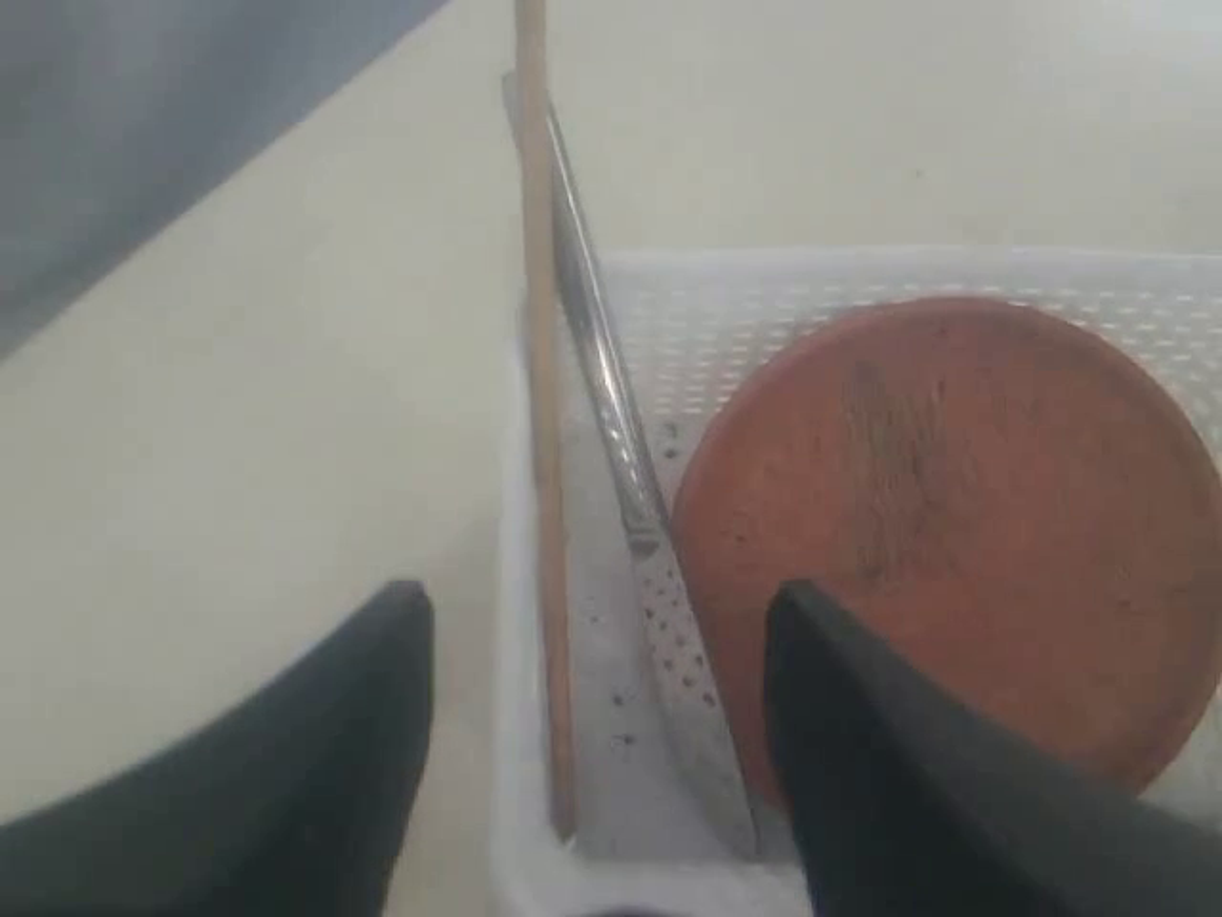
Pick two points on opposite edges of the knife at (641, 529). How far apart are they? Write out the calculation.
Actual size ≈ 17.4 cm
Edges: (553, 217), (731, 848)
Size in pixels = sqrt((731 - 553)^2 + (848 - 217)^2) = 656 px
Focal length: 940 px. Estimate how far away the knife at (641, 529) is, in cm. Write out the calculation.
Distance from the camera = focal length * actual size / size in pixels = 940 * 17.4 / 656 = 24.9 cm
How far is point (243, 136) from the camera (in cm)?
34.1
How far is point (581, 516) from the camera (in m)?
0.291
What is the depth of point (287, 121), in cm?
34.5
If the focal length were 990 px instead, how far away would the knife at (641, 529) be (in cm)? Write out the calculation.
Distance from the camera = focal length * actual size / size in pixels = 990 * 17.4 / 656 = 26.3 cm
